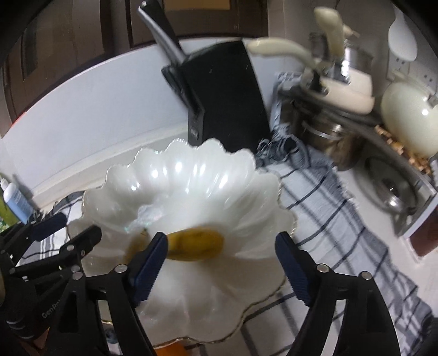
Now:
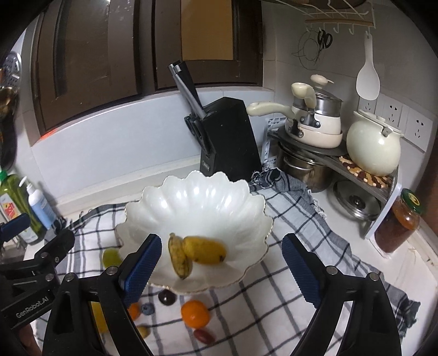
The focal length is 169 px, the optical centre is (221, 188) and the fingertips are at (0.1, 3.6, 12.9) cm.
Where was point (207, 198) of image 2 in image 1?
[195, 178]
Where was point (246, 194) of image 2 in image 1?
[250, 171]
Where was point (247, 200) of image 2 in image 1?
[252, 180]
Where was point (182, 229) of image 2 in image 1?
[161, 221]
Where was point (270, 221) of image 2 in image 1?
[285, 211]
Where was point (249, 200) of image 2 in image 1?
[254, 179]
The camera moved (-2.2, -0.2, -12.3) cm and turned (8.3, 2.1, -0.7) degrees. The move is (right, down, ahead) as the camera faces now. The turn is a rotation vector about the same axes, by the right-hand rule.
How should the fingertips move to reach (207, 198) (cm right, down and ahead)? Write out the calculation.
In image 1: (195, 178)
Lens distortion: too large to triangulate
Depth by eye ~ 39.4 cm
Right of the camera ~ -3.2 cm
Down from the camera ~ 2.5 cm
From the fingertips = (right, down, depth) - fingertips = (-3.2, 2.5, 39.4) - (0.1, 3.6, 12.9) = (-3.3, -1.1, 26.5) cm
Between the fingers? no
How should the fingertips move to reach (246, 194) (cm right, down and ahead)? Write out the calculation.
In image 1: (250, 171)
Lens distortion: small
Without the rotation = (250, 171) rotated by (-8.3, -2.1, 0.7) degrees = (244, 196)
Disparity in x = 244 - 246 = -2 px, too small to triangulate
Depth by eye ~ 35.9 cm
Right of the camera ~ 5.4 cm
Down from the camera ~ 1.4 cm
From the fingertips = (right, down, depth) - fingertips = (5.4, 1.4, 35.9) - (0.1, 3.6, 12.9) = (5.3, -2.2, 23.0) cm
Between the fingers? no
